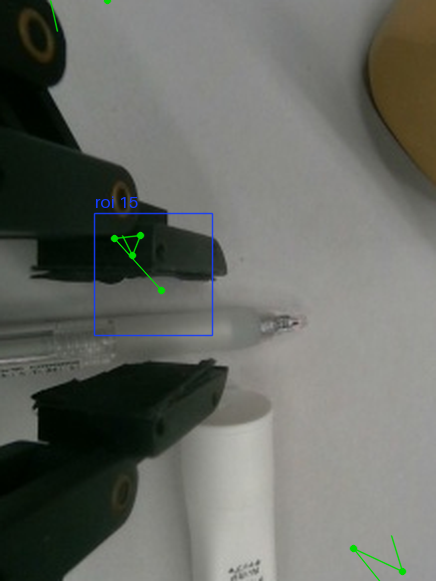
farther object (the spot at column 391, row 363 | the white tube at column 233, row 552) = spot at column 391, row 363
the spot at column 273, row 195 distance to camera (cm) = 12.6
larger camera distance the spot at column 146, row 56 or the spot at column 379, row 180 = spot at column 379, row 180
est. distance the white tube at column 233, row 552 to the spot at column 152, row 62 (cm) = 12.6
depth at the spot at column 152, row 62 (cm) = 11.1
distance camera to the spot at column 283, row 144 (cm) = 12.6
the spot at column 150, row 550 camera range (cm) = 12.3
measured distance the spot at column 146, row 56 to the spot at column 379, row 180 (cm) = 8.0
